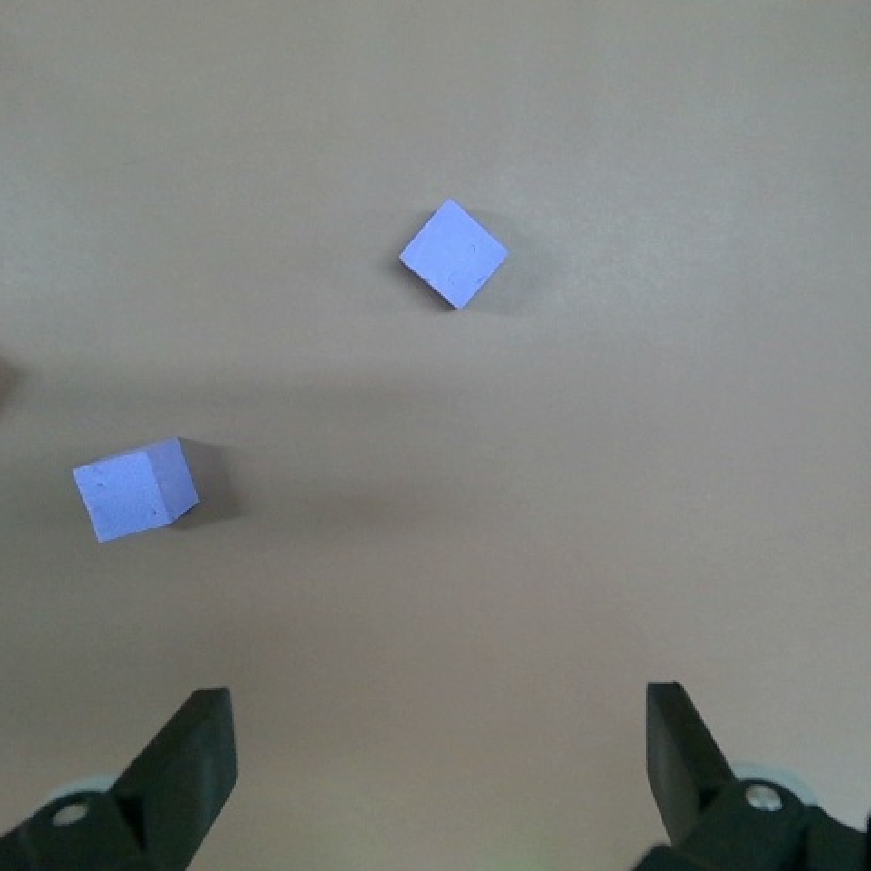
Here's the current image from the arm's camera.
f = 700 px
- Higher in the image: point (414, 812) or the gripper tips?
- The gripper tips.
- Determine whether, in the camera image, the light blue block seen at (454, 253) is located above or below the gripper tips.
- Above.
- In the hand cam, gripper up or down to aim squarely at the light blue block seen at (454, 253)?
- Up.
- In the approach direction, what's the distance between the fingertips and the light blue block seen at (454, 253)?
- 0.386 m.
